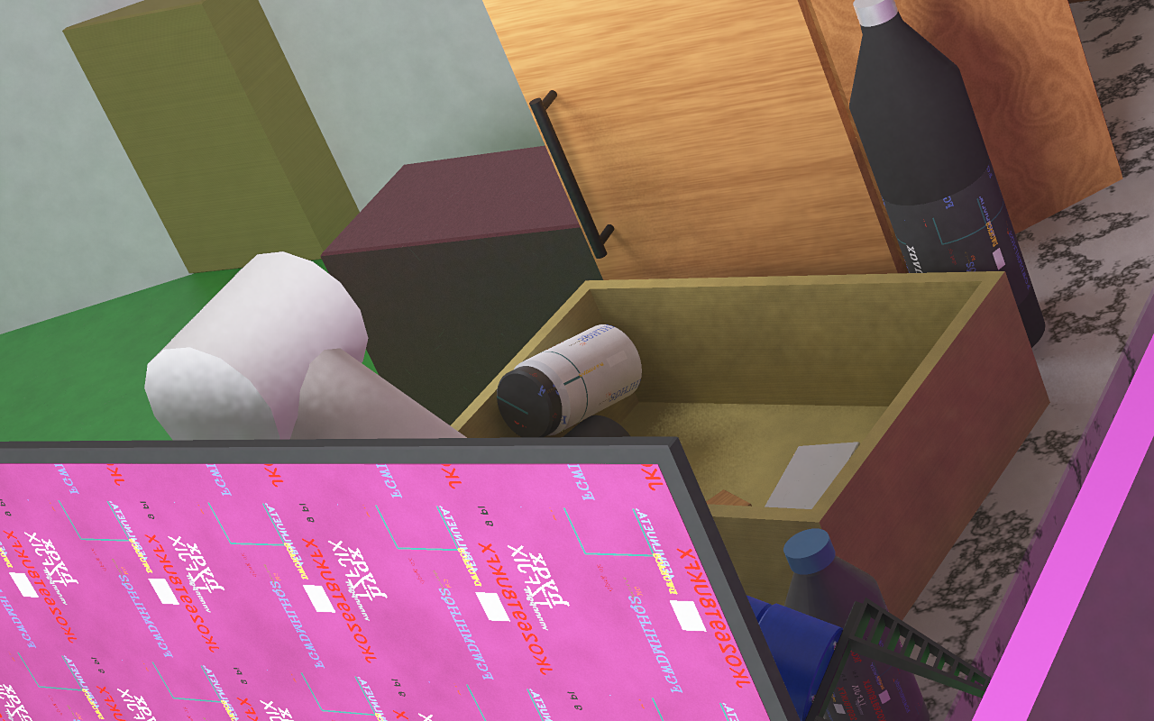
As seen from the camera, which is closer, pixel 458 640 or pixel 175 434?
pixel 458 640

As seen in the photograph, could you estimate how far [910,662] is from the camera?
1421mm

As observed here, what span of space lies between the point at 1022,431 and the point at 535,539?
81.8 centimetres

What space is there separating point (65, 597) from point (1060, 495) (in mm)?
767

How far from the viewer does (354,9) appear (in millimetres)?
4823

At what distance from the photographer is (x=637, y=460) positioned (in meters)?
1.022

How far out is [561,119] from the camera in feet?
6.965

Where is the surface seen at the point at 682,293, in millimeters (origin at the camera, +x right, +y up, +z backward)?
(86, 55, -1983)

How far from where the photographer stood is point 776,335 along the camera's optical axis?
195.4 centimetres

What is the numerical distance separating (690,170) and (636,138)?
5.4 cm

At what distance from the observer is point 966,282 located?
1812mm

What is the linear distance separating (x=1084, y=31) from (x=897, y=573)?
0.888m

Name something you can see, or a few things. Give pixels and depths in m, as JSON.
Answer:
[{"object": "jar", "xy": [569, 382], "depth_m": 1.918}]

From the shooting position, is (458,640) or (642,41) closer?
(458,640)

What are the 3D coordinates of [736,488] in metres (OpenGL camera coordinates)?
(0.125, -0.100, -1.917)

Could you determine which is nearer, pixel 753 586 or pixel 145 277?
pixel 753 586

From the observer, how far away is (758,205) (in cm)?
209.4

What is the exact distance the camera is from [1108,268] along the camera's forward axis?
6.536 feet
